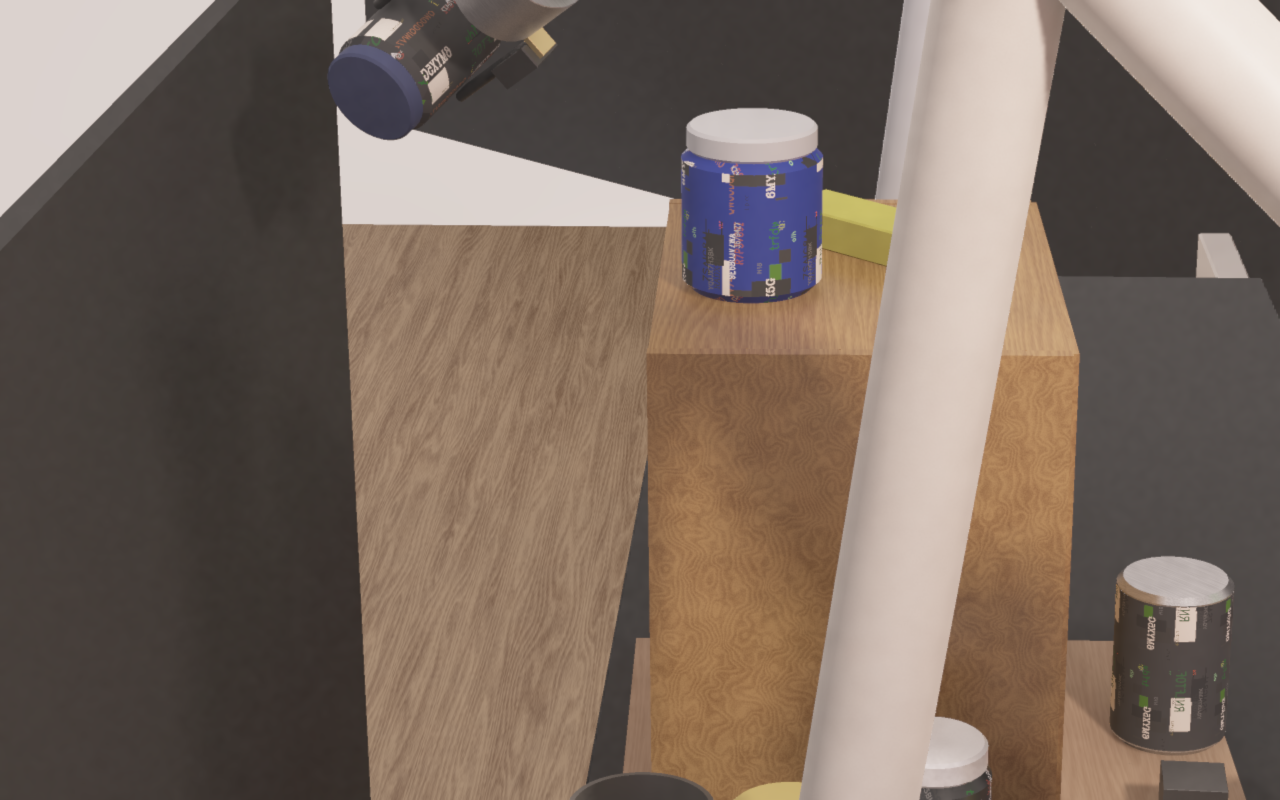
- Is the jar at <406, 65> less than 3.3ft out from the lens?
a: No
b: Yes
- a
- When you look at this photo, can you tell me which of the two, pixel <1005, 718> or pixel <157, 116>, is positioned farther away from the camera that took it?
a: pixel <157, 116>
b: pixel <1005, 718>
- a
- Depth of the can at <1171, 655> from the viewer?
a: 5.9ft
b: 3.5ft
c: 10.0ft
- a
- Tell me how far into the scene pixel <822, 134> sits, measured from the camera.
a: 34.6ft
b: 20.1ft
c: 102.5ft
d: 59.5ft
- b
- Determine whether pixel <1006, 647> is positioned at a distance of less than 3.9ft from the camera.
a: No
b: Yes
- a
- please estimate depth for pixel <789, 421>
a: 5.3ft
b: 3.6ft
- a
